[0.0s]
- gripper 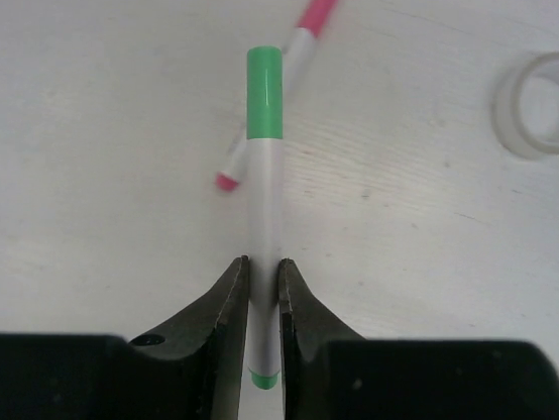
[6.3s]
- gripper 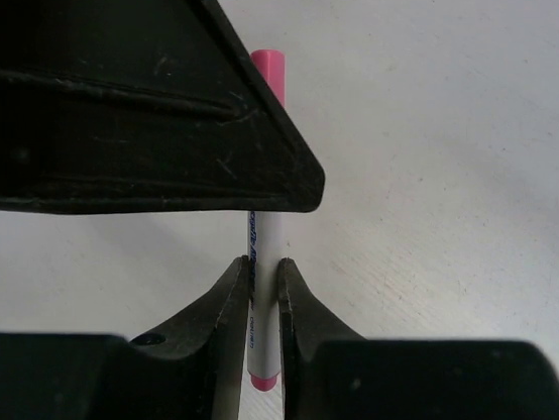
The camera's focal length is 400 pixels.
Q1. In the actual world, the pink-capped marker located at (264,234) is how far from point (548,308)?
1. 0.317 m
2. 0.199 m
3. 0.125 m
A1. 2

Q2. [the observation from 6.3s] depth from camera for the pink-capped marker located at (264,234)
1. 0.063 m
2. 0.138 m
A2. 2

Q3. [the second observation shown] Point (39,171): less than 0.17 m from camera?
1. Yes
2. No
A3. 1

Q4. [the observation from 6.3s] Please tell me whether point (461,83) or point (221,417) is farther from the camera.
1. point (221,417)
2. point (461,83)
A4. 2

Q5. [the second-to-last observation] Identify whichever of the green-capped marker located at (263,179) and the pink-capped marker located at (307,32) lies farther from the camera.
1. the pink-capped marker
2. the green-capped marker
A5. 1

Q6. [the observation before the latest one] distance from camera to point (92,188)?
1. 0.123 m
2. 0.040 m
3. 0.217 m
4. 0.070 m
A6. 3

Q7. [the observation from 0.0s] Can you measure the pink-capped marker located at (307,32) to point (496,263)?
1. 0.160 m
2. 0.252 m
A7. 1

